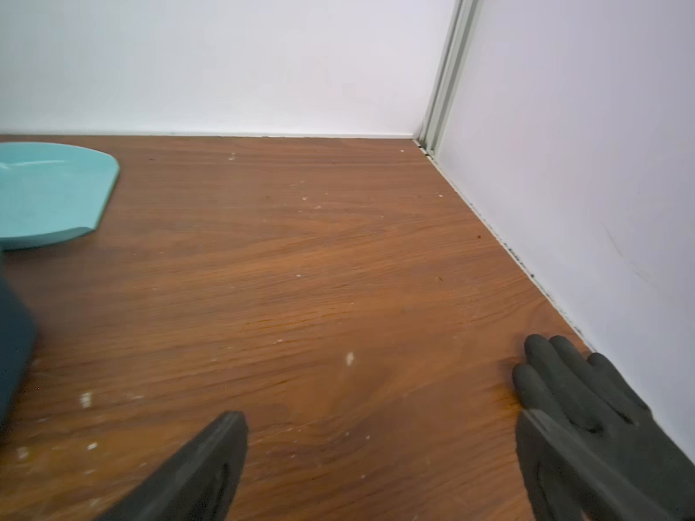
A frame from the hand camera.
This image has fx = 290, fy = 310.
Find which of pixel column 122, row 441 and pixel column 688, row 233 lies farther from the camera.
pixel column 688, row 233
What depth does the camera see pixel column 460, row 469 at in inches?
8
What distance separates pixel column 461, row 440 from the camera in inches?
8
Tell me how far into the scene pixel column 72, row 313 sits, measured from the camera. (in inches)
9
